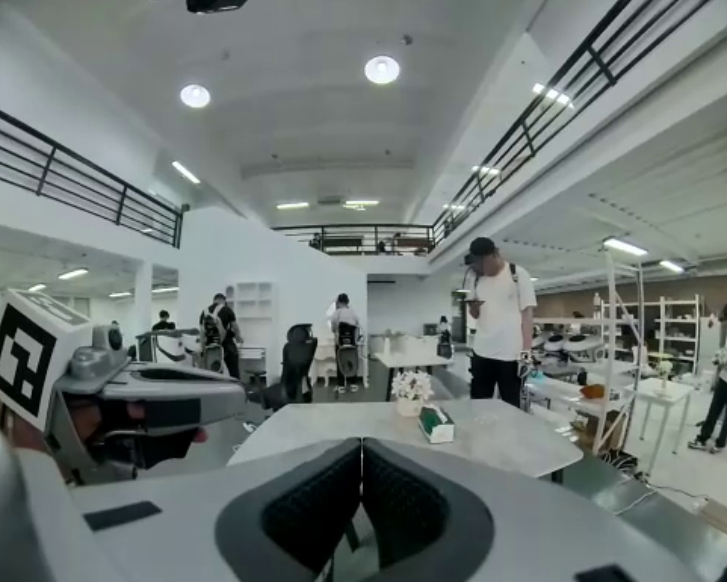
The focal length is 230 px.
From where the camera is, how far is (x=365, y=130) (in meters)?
5.203

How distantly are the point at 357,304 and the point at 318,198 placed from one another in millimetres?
5422

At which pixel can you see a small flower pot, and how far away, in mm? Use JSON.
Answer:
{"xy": [411, 387], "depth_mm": 876}

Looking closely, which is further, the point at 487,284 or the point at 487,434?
the point at 487,284

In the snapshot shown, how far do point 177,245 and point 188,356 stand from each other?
2458 mm

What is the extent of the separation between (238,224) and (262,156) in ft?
9.748

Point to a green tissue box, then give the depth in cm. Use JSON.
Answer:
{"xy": [436, 425], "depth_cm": 65.8}

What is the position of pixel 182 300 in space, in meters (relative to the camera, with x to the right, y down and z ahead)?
(-3.645, 0.061, 3.925)

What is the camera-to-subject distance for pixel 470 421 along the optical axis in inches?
30.93

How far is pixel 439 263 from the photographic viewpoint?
16.655ft

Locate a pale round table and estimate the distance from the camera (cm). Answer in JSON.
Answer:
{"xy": [470, 445], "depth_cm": 60.7}

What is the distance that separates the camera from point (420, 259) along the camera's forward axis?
18.605ft

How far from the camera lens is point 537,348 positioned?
2250 millimetres

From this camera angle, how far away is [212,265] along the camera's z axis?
13.106ft

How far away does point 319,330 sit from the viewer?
156.73 inches

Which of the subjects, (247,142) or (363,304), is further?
(247,142)

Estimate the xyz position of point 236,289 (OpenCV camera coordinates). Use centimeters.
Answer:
(-232.1, -8.1, 390.6)

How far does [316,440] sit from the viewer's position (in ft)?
2.267

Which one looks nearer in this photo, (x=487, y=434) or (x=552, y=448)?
(x=552, y=448)

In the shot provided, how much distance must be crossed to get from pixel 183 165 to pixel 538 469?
706.3cm
